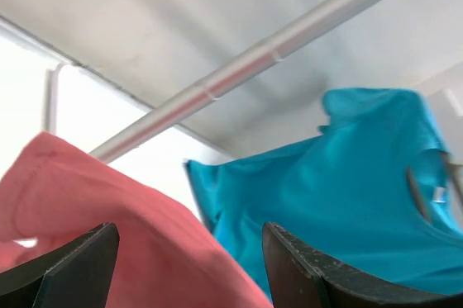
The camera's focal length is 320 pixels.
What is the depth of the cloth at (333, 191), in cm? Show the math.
Actual size ≈ 42.2 cm
Edges: (194, 193), (433, 190)
Size in pixels = sqrt((433 - 194)^2 + (193 - 190)^2) = 239 px
Distance from the camera = focal length * actual size / size in pixels = 320 * 42.2 / 239 = 56.5 cm
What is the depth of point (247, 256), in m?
0.649
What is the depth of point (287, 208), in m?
0.658
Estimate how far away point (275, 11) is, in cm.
51.5
